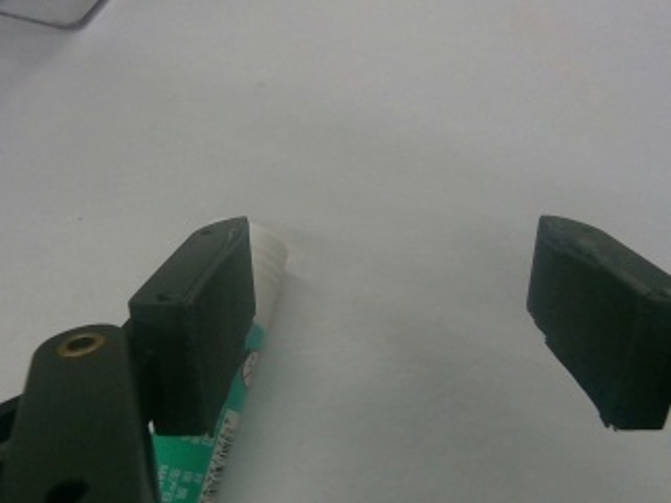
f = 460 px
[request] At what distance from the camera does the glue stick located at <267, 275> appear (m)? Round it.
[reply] 0.13
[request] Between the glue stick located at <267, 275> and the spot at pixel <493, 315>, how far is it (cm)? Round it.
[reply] 7
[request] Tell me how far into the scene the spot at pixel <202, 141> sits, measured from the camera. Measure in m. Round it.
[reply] 0.17
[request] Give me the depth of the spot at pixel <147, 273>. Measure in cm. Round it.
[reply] 15
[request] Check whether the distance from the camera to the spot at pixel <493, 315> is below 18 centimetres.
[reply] Yes.
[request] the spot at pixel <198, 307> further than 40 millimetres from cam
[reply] Yes.
